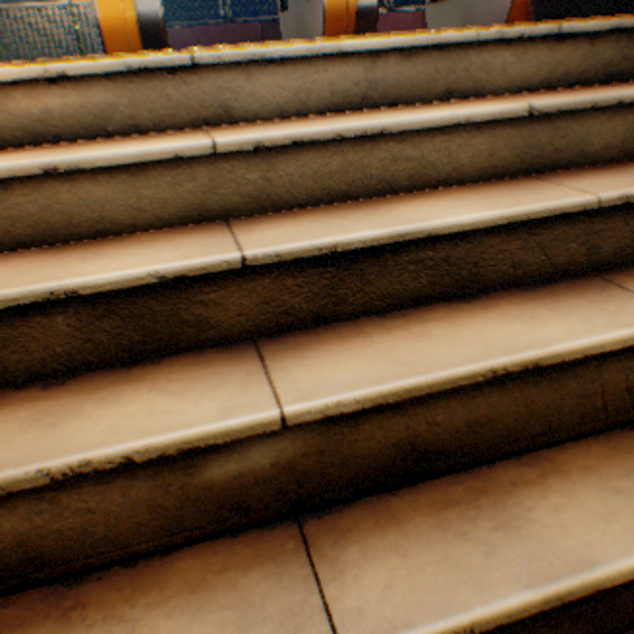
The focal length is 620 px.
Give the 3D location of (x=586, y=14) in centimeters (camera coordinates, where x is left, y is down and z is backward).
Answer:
(-200, -224, -431)

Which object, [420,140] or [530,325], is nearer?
[530,325]

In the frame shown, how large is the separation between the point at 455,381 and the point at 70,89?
59.3 inches

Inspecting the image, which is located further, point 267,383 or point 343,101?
point 343,101

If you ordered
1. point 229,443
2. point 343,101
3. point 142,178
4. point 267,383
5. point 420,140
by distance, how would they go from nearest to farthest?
point 229,443 < point 267,383 < point 142,178 < point 420,140 < point 343,101

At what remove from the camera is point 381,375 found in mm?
1378

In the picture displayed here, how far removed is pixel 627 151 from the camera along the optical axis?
2.10m

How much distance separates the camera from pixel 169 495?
1.32 meters

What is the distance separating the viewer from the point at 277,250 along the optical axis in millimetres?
1542

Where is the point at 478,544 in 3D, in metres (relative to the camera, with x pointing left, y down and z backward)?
(-0.33, 0.46, -1.27)

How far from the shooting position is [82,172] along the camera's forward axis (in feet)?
5.67

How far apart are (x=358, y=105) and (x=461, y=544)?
153cm

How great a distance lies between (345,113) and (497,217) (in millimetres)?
809

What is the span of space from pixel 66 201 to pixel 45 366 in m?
0.49

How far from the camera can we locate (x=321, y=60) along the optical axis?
6.89ft

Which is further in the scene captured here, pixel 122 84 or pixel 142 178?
pixel 122 84

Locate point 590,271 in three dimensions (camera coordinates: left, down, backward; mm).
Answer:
(-831, -140, -1811)

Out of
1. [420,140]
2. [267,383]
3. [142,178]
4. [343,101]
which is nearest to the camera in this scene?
[267,383]

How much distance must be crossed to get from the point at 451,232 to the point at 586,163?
80 cm

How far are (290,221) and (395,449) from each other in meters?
0.72

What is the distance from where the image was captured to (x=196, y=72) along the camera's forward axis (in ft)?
6.65

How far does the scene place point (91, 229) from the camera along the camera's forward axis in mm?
1789

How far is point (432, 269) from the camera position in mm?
1683
